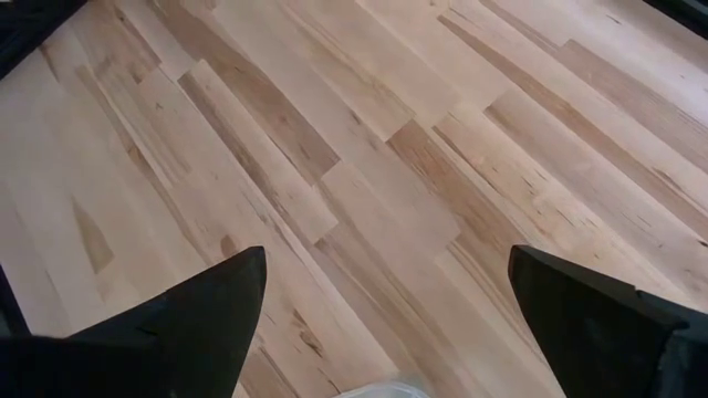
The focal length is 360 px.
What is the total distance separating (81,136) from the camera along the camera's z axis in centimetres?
46.1

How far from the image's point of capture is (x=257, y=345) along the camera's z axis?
1.160 ft

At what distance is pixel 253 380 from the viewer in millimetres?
347

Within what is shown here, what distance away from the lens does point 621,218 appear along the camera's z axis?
1.013ft

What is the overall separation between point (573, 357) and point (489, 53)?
1.150 ft

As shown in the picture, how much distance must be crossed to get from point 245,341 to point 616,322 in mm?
83

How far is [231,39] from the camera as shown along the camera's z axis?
0.442 meters

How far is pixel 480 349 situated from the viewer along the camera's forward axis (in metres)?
0.311

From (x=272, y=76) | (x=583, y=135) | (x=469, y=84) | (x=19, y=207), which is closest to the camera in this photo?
(x=583, y=135)

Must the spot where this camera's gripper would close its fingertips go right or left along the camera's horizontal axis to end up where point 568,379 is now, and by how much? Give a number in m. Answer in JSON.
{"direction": "right", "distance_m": 0.039}

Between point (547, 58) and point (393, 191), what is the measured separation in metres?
0.201

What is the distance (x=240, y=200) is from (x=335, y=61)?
0.188 m

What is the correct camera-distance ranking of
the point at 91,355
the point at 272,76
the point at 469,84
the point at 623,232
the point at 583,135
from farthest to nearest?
the point at 272,76, the point at 469,84, the point at 583,135, the point at 623,232, the point at 91,355

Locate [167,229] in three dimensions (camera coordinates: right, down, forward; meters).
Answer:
(-0.219, 0.034, 0.404)

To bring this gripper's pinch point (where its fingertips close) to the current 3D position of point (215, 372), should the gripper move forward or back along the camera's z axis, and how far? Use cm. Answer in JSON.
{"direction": "back", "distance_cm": 3.3}

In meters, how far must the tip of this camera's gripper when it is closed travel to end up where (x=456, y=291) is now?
0.238

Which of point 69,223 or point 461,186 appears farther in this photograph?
point 69,223

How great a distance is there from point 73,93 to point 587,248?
2.092ft

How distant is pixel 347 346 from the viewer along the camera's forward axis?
33.5 cm

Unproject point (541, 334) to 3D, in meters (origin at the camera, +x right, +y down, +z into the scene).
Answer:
(0.046, 0.034, 0.090)

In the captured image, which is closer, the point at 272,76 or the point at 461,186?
the point at 461,186

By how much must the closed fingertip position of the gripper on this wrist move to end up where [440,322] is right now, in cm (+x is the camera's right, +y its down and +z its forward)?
(6.1, 9.2, 21.3)

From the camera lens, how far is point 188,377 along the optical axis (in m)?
0.067

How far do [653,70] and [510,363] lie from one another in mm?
296

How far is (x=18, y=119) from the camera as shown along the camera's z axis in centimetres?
49.2

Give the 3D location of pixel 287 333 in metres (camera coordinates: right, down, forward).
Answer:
(-0.072, 0.131, 0.350)

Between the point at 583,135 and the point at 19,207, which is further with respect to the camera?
the point at 19,207
